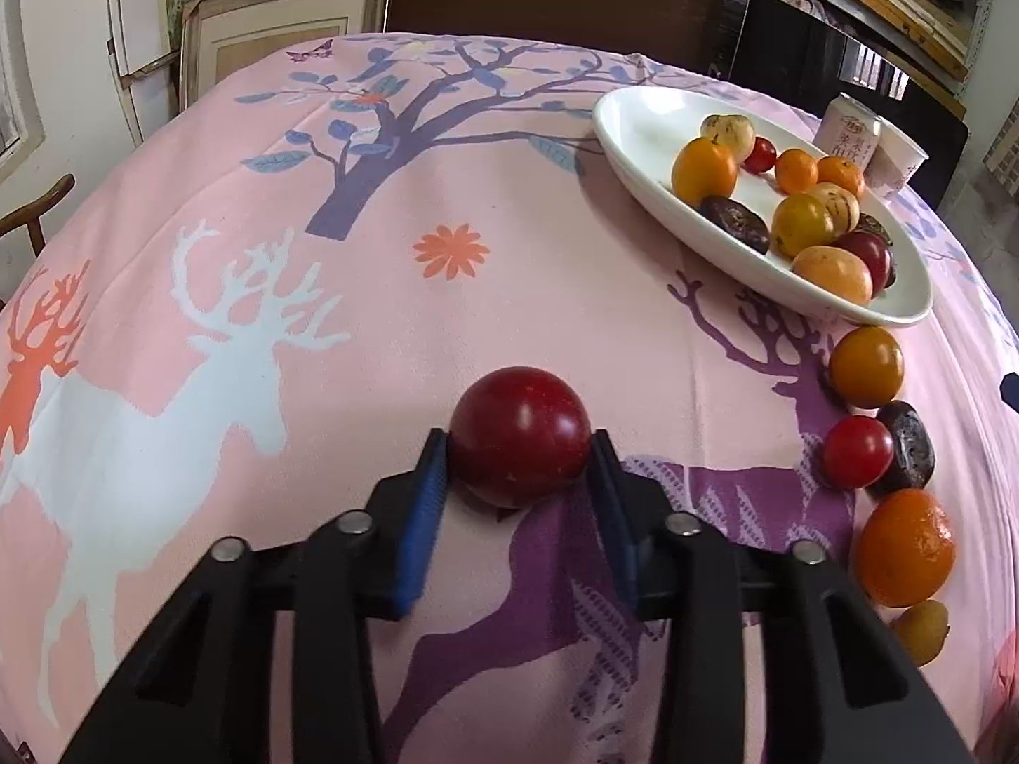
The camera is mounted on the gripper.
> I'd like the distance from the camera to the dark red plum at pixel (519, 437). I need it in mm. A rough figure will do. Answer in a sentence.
Its depth is about 98 millimeters.
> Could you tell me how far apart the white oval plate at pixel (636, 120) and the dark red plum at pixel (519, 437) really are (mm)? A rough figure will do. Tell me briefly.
Approximately 254 millimeters.
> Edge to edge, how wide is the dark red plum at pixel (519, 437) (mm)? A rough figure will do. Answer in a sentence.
That'd be about 36 millimeters.
